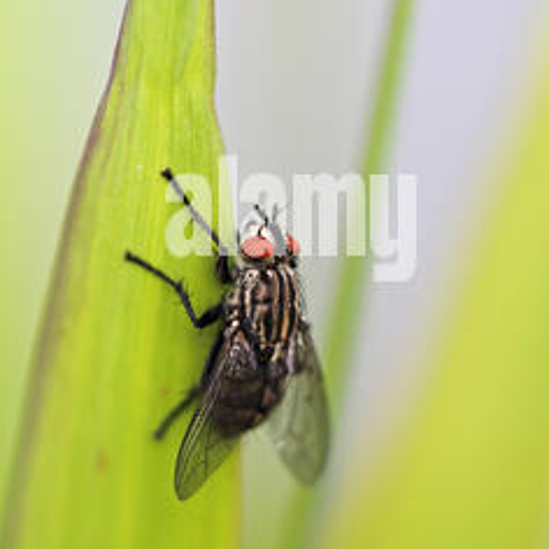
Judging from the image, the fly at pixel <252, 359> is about 14 millimetres long.
